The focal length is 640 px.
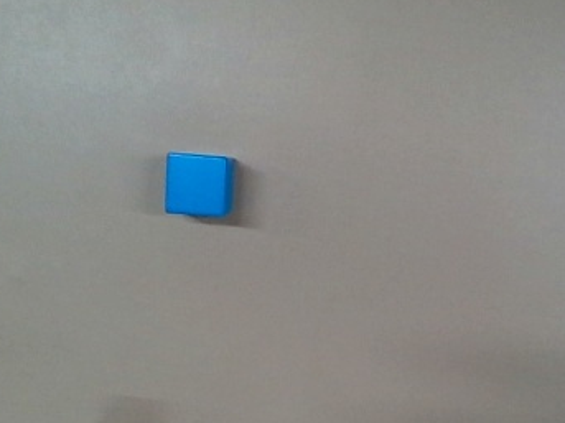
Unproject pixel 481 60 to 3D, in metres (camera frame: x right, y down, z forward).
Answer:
(0.177, -0.134, 0.560)

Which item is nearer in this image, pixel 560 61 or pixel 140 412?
pixel 560 61

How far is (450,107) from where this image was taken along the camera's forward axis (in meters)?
0.565

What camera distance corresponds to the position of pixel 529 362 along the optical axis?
577 mm

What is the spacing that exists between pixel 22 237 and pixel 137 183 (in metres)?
0.116

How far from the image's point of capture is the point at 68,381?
1.994 feet

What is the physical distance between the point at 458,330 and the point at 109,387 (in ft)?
1.090

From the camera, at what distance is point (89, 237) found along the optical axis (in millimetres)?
596

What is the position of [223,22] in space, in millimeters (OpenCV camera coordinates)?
(-50, -163, 573)

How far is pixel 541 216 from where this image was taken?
1.858 ft

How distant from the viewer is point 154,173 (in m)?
0.588

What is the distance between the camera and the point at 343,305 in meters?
0.585

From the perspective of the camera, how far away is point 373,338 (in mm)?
586

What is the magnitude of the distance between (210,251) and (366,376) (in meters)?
0.187

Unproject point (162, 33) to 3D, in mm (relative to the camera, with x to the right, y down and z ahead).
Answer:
(-102, -153, 578)

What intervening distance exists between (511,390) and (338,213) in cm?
23.8

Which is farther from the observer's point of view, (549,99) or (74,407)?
(74,407)

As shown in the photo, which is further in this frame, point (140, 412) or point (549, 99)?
point (140, 412)

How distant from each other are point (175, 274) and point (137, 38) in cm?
20.9

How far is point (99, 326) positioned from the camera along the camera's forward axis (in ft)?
1.975

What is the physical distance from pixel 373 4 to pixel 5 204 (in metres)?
0.372
